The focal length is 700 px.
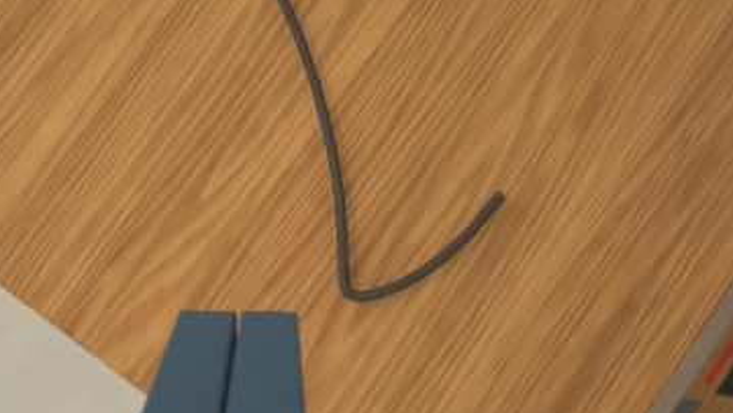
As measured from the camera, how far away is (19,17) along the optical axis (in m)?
0.33

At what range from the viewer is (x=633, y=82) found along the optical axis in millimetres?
326

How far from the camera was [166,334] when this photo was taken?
304 millimetres

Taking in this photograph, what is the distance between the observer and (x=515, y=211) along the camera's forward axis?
1.033ft

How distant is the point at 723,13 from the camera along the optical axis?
33.2 centimetres

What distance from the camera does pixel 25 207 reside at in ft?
1.03

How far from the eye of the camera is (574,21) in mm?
331

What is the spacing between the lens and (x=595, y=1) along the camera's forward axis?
0.33 meters

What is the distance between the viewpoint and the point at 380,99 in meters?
0.32
